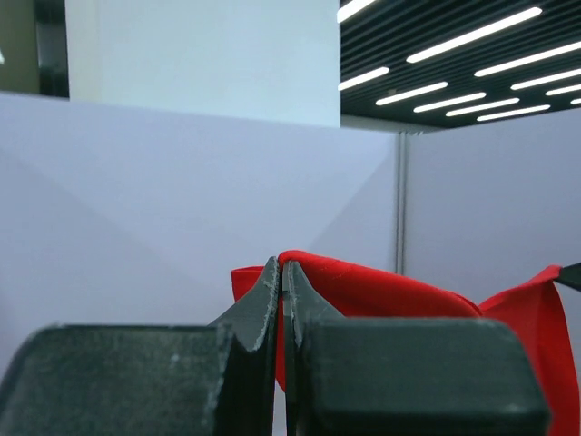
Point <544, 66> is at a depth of 146 in.
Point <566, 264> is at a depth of 33 in.
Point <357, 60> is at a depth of 151 in.
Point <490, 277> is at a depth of 39 in.
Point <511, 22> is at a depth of 114 in.
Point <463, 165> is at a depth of 42 in.
